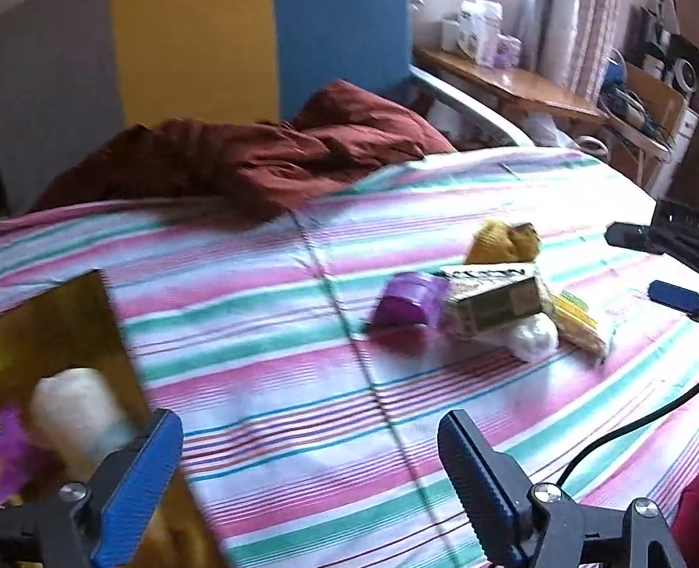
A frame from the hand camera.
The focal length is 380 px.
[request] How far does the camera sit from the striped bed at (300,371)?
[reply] about 25.8 cm
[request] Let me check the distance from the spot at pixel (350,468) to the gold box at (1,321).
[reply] about 28.0 cm
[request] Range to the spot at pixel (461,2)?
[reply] about 111.6 cm
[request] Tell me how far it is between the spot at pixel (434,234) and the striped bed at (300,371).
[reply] about 21.7 cm
